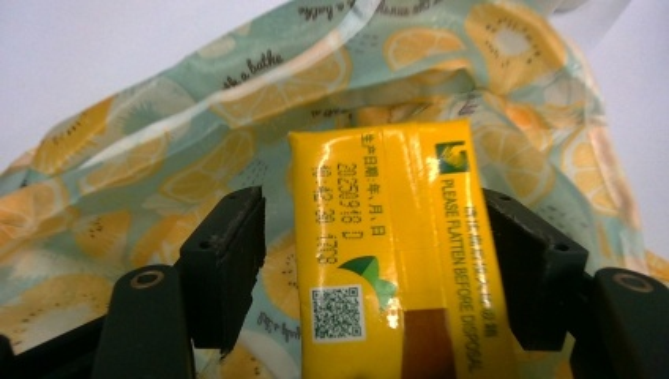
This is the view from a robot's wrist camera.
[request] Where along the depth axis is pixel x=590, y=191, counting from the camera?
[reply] 15.0 centimetres
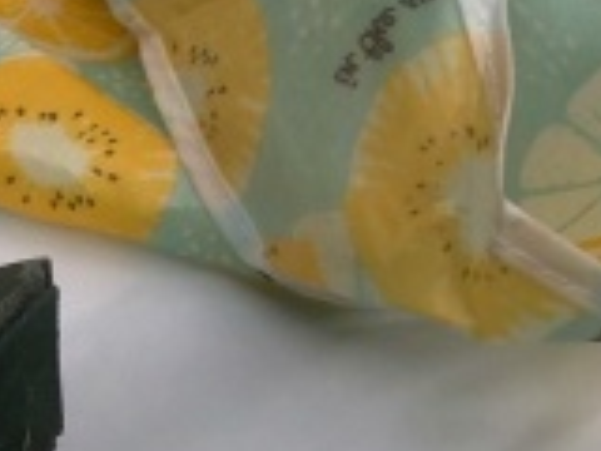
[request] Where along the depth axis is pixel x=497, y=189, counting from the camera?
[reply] 10.3 centimetres
